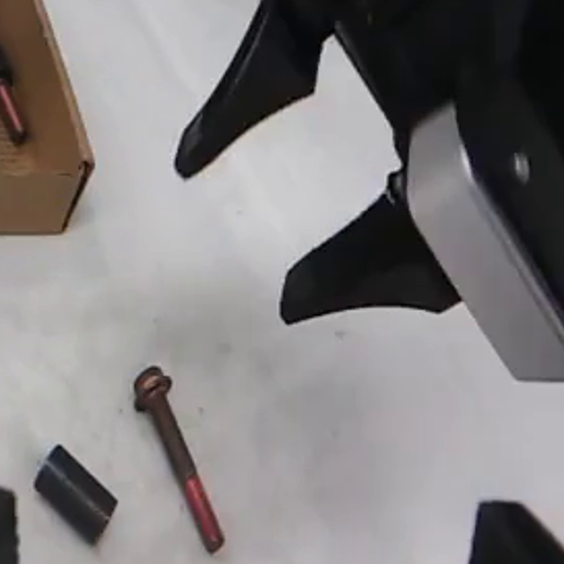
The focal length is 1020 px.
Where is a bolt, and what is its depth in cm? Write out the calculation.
Position in the image: (155, 383)
Endpoints: (145, 370), (205, 549)
Size in the image = sqrt((205 - 145)^2 + (549 - 370)^2) = 189 px
True size: about 7.1 cm
Distance = focal length * true size / size in the image = 1020 * 7.1 / 189 = 38.3 cm
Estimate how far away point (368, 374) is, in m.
0.480
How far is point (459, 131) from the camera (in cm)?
21.5
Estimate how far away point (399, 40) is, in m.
0.261
